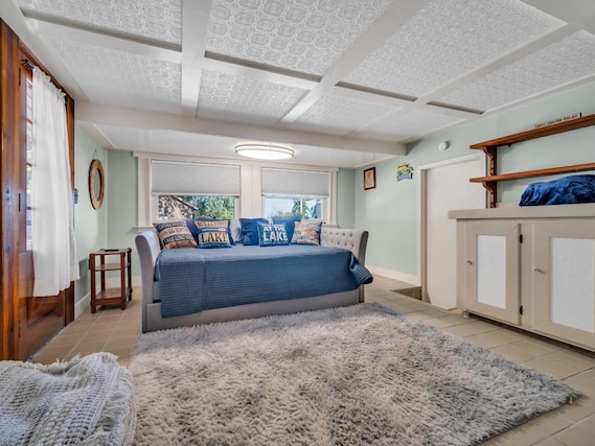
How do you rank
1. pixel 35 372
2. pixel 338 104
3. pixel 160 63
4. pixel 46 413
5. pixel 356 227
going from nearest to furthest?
pixel 46 413 < pixel 35 372 < pixel 160 63 < pixel 338 104 < pixel 356 227

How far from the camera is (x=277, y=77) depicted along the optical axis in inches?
86.6

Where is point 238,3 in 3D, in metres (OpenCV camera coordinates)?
(-0.34, -1.26, 1.45)

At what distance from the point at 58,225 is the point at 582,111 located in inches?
181

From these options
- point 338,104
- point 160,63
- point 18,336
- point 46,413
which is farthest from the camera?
point 338,104

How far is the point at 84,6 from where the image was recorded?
1420 mm

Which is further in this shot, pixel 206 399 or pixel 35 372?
pixel 206 399

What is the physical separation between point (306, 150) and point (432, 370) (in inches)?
130

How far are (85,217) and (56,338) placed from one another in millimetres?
1402

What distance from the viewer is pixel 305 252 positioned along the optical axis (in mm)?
2825

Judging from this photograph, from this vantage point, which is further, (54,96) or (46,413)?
(54,96)

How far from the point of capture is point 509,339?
7.24 ft

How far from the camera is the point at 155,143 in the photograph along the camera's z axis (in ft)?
11.6

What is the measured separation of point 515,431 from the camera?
1.24 metres

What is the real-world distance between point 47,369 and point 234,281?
1424 millimetres

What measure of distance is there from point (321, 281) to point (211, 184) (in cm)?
272

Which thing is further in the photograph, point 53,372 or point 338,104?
point 338,104

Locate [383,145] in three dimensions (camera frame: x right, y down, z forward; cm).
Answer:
(137, -125, 420)

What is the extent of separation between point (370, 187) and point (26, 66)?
4.79 metres

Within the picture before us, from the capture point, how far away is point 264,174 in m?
4.81

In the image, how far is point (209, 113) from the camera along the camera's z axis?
2944mm

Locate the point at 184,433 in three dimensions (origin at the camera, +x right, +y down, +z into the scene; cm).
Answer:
(-50, 93, 111)

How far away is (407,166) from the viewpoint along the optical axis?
4.30 m
